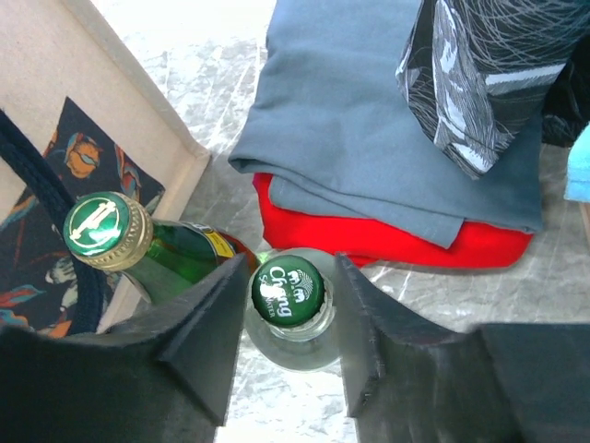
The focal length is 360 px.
What's the distance from my viewpoint to the green cap near (x=288, y=286)?
[A] 13.0 cm
[B] 20.2 cm
[C] 8.4 cm
[D] 31.2 cm
Answer:
[A] 13.0 cm
How far to the left or right of where the gripper is pointing is the strap?
[A] right 10.3 cm
[B] left 10.3 cm
Answer:
[B] left 10.3 cm
how far left-right is the green-capped bottle near (x=112, y=233) relative to the hand
[A] left 6.1 cm
[B] right 6.1 cm
Answer:
[A] left 6.1 cm
